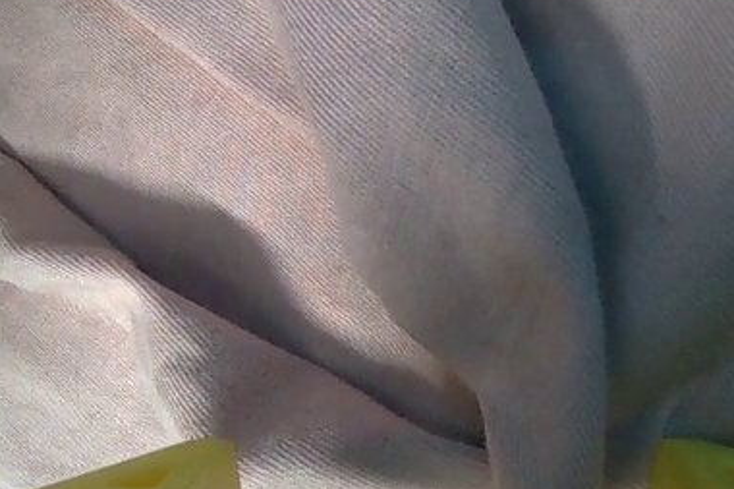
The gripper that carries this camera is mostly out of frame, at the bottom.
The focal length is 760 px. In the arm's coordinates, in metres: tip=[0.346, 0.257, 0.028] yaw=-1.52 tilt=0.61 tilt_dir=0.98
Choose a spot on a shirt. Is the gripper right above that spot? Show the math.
Shirt: pixel (468, 227)
Spot straight below the gripper: (468, 454)
Error right in the picture: about 0.005 m
Error up in the picture: about 0.032 m
Picture right, in the arm's axes = (cos(yaw), sin(yaw)) = (cos(-1.52), sin(-1.52)) = (0.051, -0.999)
Picture up, in the arm's axes = (-sin(yaw), cos(yaw)) = (0.999, 0.051)
Move = error right * picture right + error up * picture up = 0.005 * (0.051, -0.999) + 0.032 * (0.999, 0.051) = (0.032, -0.003) m
New position = tip + move = (0.346, 0.257) + (0.032, -0.003) = (0.378, 0.254) m
Distance to move = sqrt(0.032^2 + (-0.003)^2) = 0.032 m
Lined up (within 0.02 m)? 0.032 >= 0.02, so no
